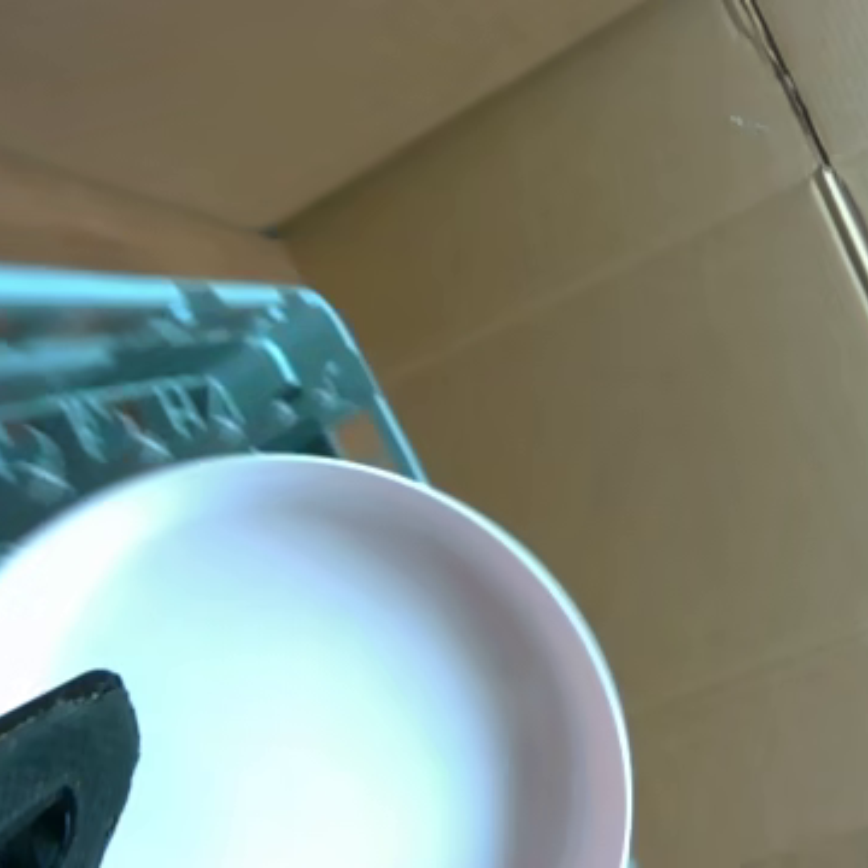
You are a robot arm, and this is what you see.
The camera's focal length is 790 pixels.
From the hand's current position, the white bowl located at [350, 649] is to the left.
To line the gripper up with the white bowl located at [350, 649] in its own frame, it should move 56mm left and 117mm down.
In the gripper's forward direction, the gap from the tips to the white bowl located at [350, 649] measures 143mm.
